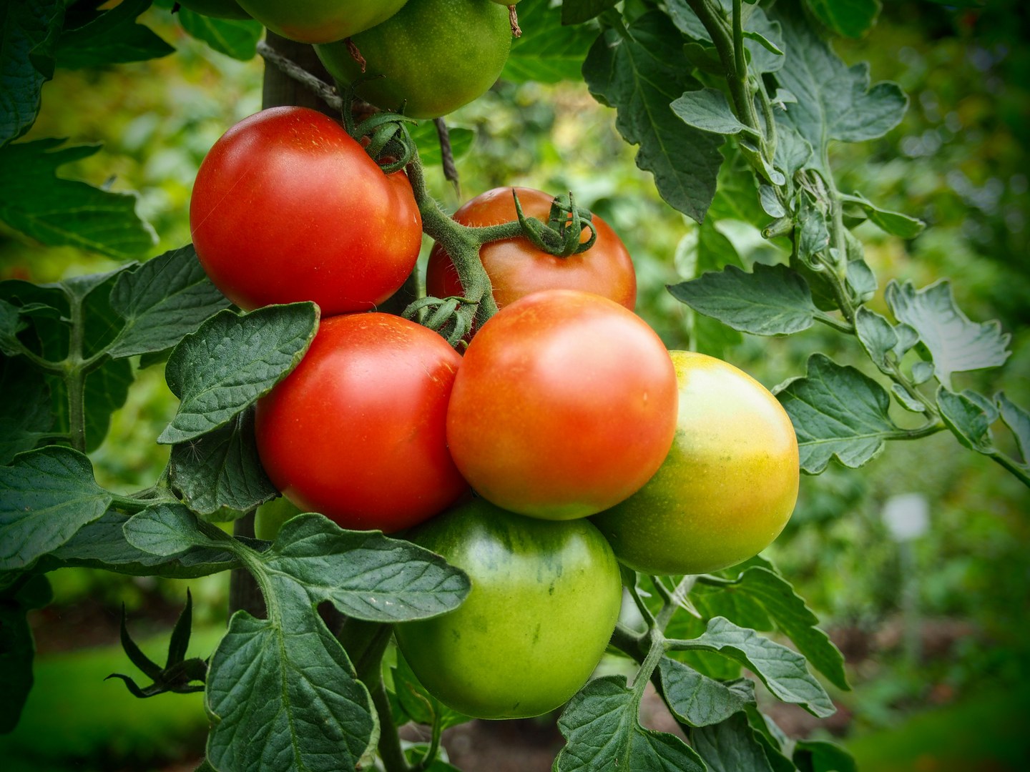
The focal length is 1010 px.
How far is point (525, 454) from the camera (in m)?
0.289
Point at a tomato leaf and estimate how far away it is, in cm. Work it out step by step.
Pixel: (649, 112)
Endpoints: (614, 30), (702, 217)
Span in pixels = √((702 − 614)² + (217 − 30)²) = 207 px
Real span ≈ 8.1 cm
Depth = focal length × real span ÷ span in pixels = 1010 × 8.1 ÷ 207 = 39.5 cm
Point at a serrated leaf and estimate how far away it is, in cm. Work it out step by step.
Pixel: (363, 571)
Endpoints: (264, 553), (463, 596)
Span in pixels = √((463 − 264)² + (596 − 553)²) = 204 px
Real span ≈ 5.8 cm
Depth = focal length × real span ÷ span in pixels = 1010 × 5.8 ÷ 204 = 28.7 cm
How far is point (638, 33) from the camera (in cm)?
39.9
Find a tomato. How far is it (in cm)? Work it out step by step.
Pixel: (562, 404)
Endpoints: (476, 489), (645, 324)
Span in pixels = √((645 − 476)² + (489 − 324)²) = 236 px
Real span ≈ 6.8 cm
Depth = focal length × real span ÷ span in pixels = 1010 × 6.8 ÷ 236 = 29.1 cm
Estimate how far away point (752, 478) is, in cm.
32.5
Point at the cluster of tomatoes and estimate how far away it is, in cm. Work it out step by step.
Pixel: (489, 412)
Endpoints: (211, 154), (700, 571)
Span in pixels = √((700 − 211)² + (571 − 154)²) = 643 px
Real span ≈ 19.9 cm
Depth = focal length × real span ÷ span in pixels = 1010 × 19.9 ÷ 643 = 31.3 cm
